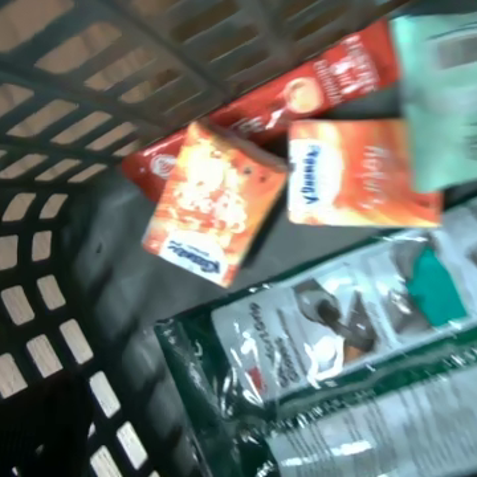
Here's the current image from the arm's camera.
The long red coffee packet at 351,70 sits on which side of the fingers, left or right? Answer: Measured against the claw, the long red coffee packet at 351,70 lies right.
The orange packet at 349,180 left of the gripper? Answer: No.
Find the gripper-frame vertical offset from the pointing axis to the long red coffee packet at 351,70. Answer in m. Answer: The up/down move of the end effector in its own frame that lines it up with the long red coffee packet at 351,70 is 0.053 m up.
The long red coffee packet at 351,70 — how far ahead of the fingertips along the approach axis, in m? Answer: Projected onto the approach axis, the distance from the fingertips to the long red coffee packet at 351,70 comes to 0.162 m.
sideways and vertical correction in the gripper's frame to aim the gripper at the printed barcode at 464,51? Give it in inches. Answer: To line the gripper up with the printed barcode at 464,51 in its own frame, it should move 3.2 in right and 2.5 in up.
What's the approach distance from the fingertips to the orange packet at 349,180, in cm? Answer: Along the tool axis, the orange packet at 349,180 sits beyond the tool tip by 13.2 cm.
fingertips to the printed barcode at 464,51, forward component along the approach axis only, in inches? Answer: In the gripper's forward direction, the gap from the tips to the printed barcode at 464,51 measures 5.9 in.
